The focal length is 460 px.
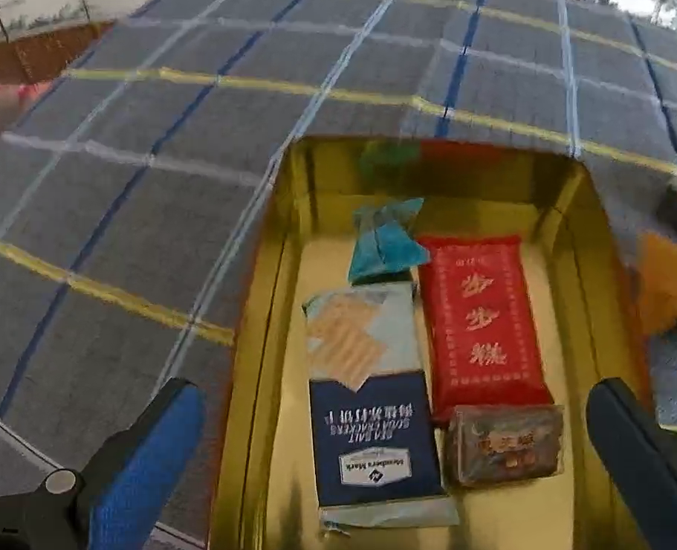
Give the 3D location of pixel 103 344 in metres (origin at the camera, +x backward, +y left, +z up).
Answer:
(-0.242, 0.138, -0.041)

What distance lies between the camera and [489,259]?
24.1 cm

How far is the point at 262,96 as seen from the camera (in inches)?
14.11

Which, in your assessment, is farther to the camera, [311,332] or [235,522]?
[311,332]

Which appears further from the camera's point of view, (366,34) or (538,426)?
(366,34)

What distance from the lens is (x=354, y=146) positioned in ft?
0.827

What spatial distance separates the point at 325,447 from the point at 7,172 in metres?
0.373

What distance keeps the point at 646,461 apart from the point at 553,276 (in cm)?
19.5

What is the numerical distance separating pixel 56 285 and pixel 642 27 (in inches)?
27.61

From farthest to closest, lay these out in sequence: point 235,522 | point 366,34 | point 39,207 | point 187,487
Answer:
1. point 366,34
2. point 39,207
3. point 187,487
4. point 235,522

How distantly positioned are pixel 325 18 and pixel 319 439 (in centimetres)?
42.1

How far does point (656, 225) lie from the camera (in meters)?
0.265

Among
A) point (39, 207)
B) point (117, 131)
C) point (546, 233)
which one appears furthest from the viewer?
point (117, 131)

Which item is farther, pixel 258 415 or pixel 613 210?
pixel 613 210

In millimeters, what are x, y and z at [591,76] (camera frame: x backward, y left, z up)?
(-367, -243, 194)

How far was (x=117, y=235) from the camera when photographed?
0.285 meters

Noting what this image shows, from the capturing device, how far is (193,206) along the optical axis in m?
0.294

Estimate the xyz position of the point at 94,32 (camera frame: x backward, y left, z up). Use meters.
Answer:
(-1.253, 0.870, 0.805)

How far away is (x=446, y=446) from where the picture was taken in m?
0.197

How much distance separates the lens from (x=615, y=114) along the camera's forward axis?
333 mm

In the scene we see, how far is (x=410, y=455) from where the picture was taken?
0.185 metres

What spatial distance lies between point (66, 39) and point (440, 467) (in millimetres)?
1786

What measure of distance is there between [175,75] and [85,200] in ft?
0.527
